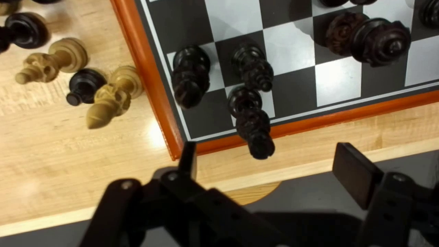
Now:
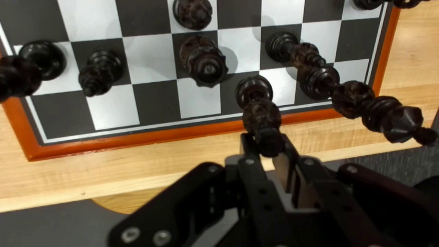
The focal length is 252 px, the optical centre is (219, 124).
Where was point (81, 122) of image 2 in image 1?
[219, 121]
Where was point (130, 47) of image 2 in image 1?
[269, 38]
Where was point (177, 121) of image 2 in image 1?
[313, 110]
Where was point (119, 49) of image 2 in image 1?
[258, 42]
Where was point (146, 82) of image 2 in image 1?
[285, 72]
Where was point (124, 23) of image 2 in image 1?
[265, 14]
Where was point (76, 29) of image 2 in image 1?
[220, 28]
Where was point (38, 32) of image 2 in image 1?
[187, 37]
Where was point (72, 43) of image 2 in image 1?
[216, 43]
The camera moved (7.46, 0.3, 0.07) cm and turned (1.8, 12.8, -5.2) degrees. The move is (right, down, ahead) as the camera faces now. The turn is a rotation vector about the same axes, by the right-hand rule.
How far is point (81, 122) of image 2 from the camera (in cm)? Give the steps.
Match in image 1: (219, 121)
Lens distortion: small
Without the rotation = (219, 121) rotated by (-1.8, -12.8, 5.2) degrees = (162, 126)
Disparity in x = 162 − 81 = 81 px
Pixels from centre = 162 − 219 = -57 px
Depth = (focal length × move right − pixels from centre × move ahead) / disparity = (252 × 7.46 − (-57) × 0.07) / 81 = (1879.92 − (-3.99)) / 81 = 1883.91 / 81 = 23.3 cm
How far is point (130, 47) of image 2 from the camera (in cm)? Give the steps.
Match in image 1: (269, 38)
Lens distortion: small
Without the rotation = (269, 38) rotated by (-1.8, -12.8, 5.2) degrees = (219, 51)
Disparity in x = 219 − 130 = 89 px
Pixels from centre = 219 − 219 = 0 px
Depth = (focal length × move right − pixels from centre × move ahead) / disparity = (252 × 7.46 − 0 × 0.07) / 89 = (1879.92 − 0) / 89 = 1879.92 / 89 = 21.1 cm
